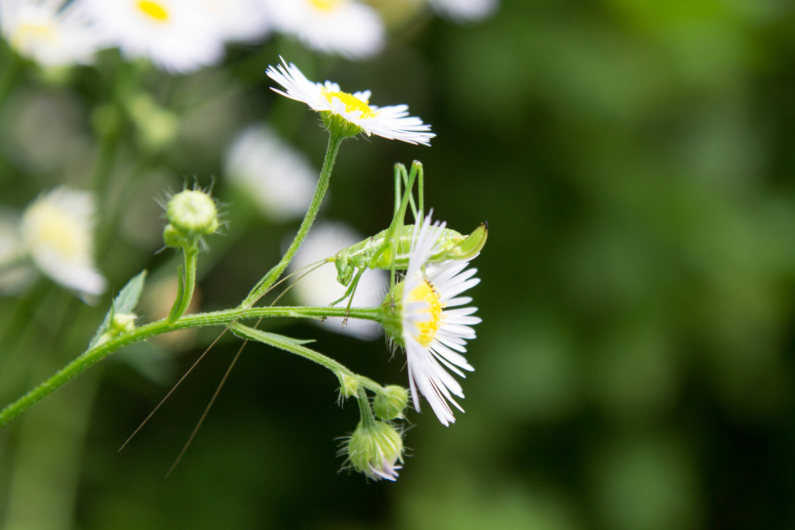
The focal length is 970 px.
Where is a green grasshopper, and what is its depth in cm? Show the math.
Pixel: (400, 240)
Edges: (336, 267), (485, 222)
Apparent size = √((485 − 336)² + (267 − 222)²) = 156 px
Physical size ≈ 1.4 cm
Depth = focal length × physical size ÷ apparent size = 970 × 1.4 ÷ 156 = 8.7 cm
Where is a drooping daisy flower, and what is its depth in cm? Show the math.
Pixel: (432, 322)
Edges: (426, 217), (442, 423)
Apparent size = √((442 − 426)² + (423 − 217)²) = 207 px
Physical size ≈ 1.7 cm
Depth = focal length × physical size ÷ apparent size = 970 × 1.7 ÷ 207 = 8.0 cm
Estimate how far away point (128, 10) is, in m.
0.12
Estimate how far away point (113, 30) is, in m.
0.12
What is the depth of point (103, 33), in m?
0.12
